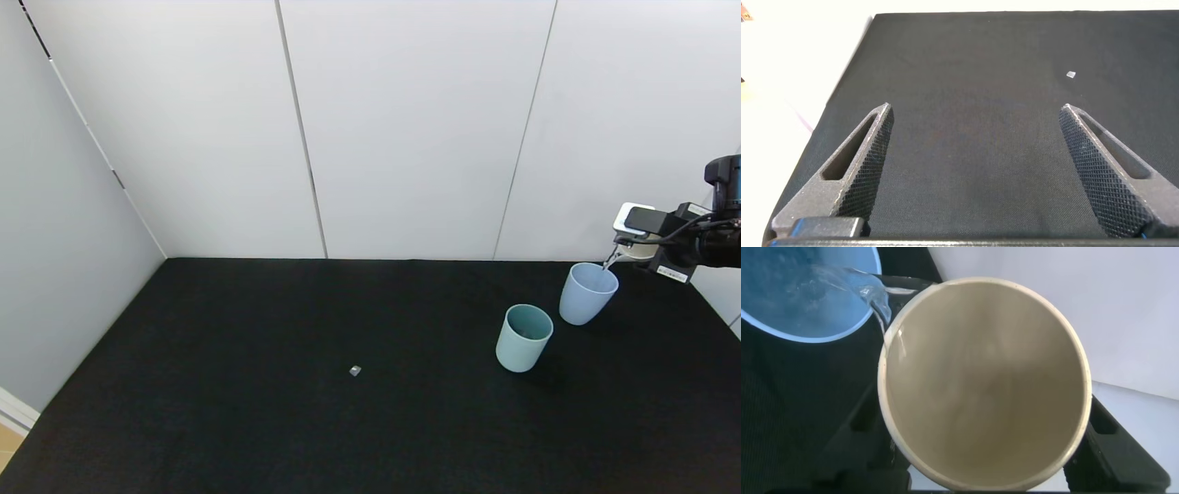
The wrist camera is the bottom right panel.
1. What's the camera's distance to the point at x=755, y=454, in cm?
19 centimetres
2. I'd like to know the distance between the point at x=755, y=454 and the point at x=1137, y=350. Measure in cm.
48 centimetres
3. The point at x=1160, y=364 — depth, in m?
0.34 metres
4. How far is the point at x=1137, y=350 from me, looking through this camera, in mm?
331 millimetres
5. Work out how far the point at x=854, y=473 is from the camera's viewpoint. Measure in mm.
63 millimetres
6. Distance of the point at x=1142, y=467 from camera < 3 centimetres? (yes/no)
no
